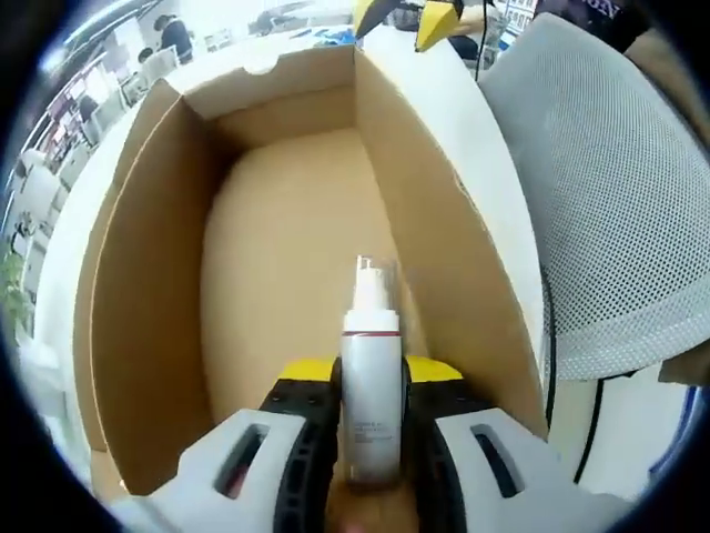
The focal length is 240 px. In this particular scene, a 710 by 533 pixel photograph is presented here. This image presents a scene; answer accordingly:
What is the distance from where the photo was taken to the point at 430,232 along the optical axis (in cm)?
9.7

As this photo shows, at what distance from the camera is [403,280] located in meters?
0.14

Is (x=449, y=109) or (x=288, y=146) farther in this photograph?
(x=449, y=109)

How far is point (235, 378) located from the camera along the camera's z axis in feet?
0.38

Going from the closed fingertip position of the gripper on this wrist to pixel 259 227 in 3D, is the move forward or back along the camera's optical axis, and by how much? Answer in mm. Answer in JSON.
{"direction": "forward", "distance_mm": 34}

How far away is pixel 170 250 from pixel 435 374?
0.17m

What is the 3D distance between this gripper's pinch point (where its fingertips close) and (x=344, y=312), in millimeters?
23

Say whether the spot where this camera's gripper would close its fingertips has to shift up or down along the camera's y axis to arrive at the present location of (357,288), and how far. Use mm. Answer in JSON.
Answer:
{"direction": "up", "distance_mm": 34}

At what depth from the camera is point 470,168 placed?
7.45 inches

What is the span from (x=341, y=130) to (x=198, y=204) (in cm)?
14.6

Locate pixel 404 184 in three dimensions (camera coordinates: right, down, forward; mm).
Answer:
(20, -38, 116)

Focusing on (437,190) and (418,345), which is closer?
(437,190)

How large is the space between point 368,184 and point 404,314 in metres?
0.10

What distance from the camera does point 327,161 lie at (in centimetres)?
18.3

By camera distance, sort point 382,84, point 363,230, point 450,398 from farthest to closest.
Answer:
point 363,230 → point 382,84 → point 450,398

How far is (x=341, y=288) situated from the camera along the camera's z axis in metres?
0.14

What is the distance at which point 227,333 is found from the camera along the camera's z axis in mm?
126

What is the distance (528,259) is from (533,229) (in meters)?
0.04

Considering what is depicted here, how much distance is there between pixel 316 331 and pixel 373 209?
90 millimetres

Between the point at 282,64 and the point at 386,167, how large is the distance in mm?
122

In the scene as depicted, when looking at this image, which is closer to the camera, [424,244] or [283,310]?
[424,244]

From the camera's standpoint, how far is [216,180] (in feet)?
0.59

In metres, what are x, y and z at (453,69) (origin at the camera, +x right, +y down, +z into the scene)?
(0.162, -0.347, 0.307)

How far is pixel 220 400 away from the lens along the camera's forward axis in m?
0.11

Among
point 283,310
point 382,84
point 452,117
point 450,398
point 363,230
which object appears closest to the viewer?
point 450,398

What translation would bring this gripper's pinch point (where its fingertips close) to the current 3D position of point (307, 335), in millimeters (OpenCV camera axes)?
(-31, -6, 3)

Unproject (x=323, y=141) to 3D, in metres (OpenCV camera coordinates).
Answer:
(-0.038, -0.107, 0.195)
